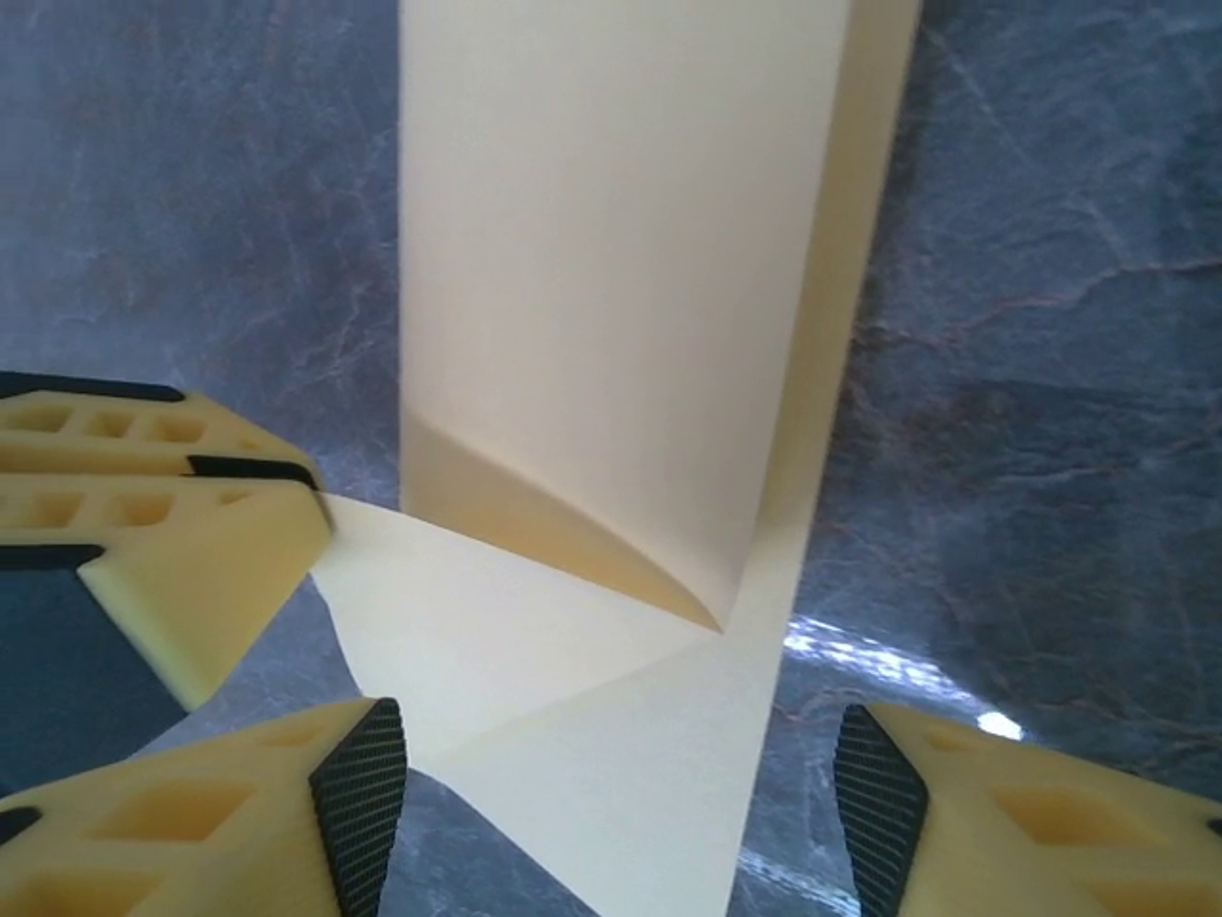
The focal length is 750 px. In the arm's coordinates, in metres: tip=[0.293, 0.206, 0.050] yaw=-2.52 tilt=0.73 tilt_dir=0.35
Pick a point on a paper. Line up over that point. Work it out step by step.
Paper: at (575, 128)
Going straight down, the gripper lands at: (763, 629)
Error right in the picture ≈ -0.037 m
Error up in the picture ≈ 0.077 m
Picture right, in the arm's axes = (cos(yaw), sin(yaw)) = (cos(-2.52), sin(-2.52)) = (-0.813, -0.582)
Picture up, in the arm's axes = (-sin(yaw), cos(yaw)) = (0.582, -0.813)
Move = error right × picture right + error up × picture up = -0.037 × (-0.813, -0.582) + 0.077 × (0.582, -0.813) = (0.075, -0.041) m
Target = tip + move = (0.293, 0.206) + (0.075, -0.041) = (0.368, 0.165) m
Distance to move = √(0.075² + (-0.041)²) = 0.085 m
Already lined up (within 0.02 m)? 0.085 ≥ 0.02, so no
